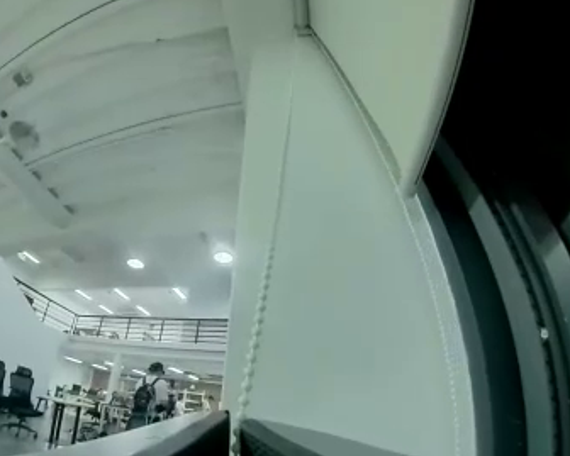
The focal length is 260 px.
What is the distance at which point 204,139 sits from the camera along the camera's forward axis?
5.152ft

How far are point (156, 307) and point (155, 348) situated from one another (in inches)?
27.57

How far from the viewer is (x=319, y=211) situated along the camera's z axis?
12.88 inches

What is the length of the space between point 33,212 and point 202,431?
2907mm

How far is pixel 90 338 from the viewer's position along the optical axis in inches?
132.67

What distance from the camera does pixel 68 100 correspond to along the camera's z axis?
1171 mm

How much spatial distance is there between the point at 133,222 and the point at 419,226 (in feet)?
6.683

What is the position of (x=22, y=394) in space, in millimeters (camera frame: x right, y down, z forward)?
(-4073, 2420, 2114)

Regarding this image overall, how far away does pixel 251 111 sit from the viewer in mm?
515

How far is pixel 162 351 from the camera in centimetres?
347.5

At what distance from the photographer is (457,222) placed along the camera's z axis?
0.905ft

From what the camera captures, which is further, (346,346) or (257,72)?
(257,72)

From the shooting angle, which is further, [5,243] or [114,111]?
[5,243]

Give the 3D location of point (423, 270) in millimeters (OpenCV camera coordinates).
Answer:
(149, 40, 264)

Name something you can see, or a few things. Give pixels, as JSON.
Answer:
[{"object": "chain", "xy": [262, 294]}]

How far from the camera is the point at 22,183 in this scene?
55.07 inches

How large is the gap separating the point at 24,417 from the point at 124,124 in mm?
4565

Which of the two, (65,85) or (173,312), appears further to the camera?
(173,312)
